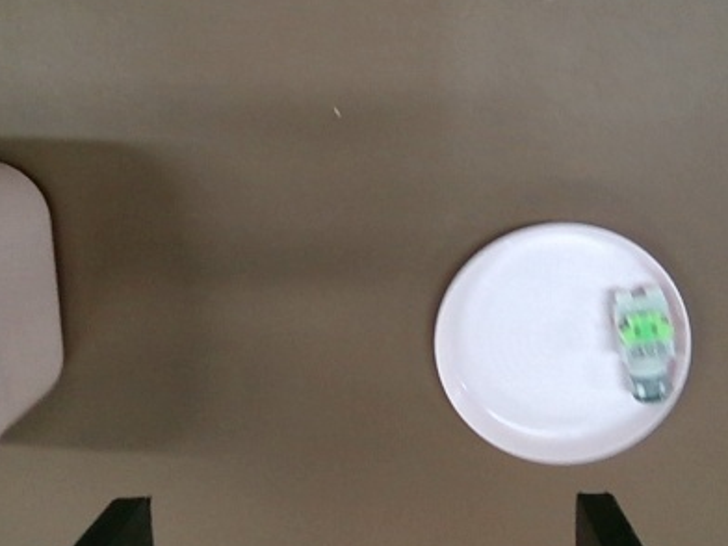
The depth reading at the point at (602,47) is 481mm.
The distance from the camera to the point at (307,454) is 594mm.
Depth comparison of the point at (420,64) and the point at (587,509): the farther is the point at (420,64).
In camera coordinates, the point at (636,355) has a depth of 500mm.
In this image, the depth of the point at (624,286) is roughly 515mm.
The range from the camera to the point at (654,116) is 487mm.
